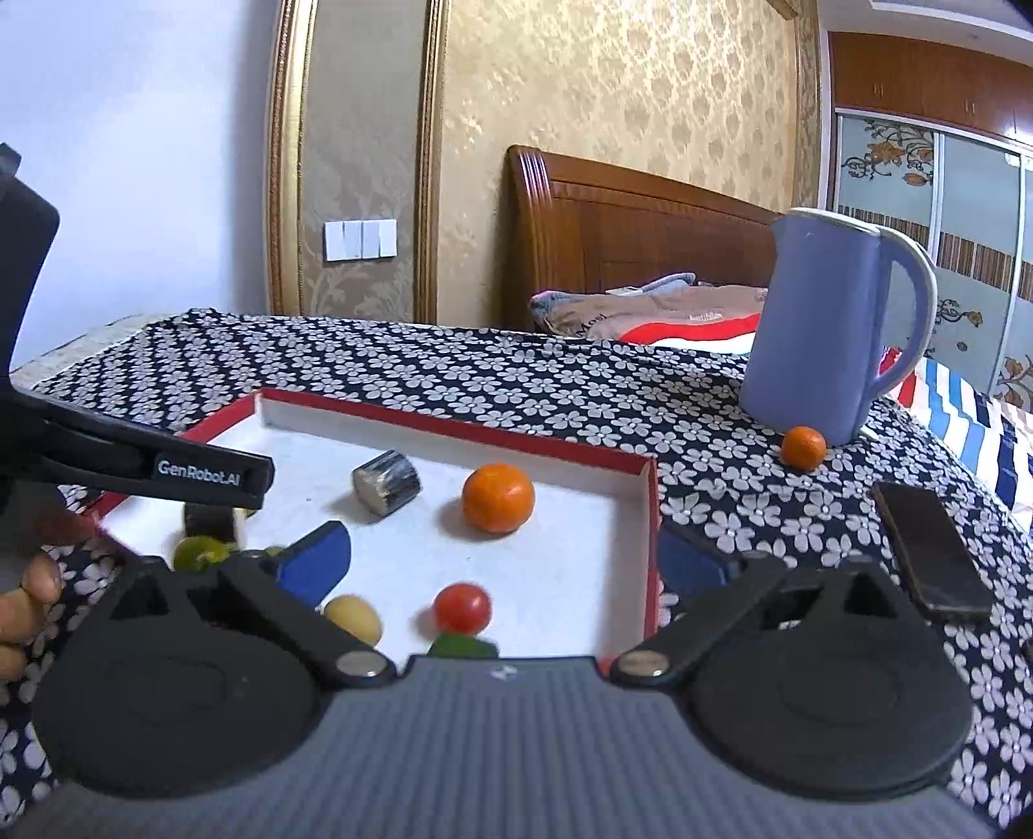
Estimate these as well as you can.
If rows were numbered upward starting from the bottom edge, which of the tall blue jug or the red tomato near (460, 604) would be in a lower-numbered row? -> The red tomato
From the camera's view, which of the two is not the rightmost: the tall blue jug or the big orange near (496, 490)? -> The big orange
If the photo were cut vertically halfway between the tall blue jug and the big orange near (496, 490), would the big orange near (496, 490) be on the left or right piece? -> Left
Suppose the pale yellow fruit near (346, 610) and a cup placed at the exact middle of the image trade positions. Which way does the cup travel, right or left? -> Left
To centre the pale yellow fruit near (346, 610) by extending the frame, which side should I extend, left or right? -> Left
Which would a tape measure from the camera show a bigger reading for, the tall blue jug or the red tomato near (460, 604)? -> The tall blue jug
